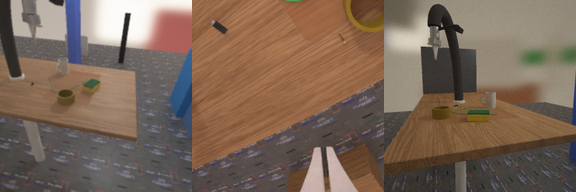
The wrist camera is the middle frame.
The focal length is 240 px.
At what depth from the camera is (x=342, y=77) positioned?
467 millimetres

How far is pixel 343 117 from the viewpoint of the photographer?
159.6 centimetres

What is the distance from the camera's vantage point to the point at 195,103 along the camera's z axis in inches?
21.31

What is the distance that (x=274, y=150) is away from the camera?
181.1 centimetres

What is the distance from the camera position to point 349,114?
5.181ft

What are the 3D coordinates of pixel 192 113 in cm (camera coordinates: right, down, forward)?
(-24.0, 4.7, 55.8)

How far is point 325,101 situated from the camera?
50.1cm

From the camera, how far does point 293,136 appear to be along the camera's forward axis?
1719 mm

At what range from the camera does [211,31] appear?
17.57 inches

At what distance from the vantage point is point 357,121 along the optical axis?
5.251ft
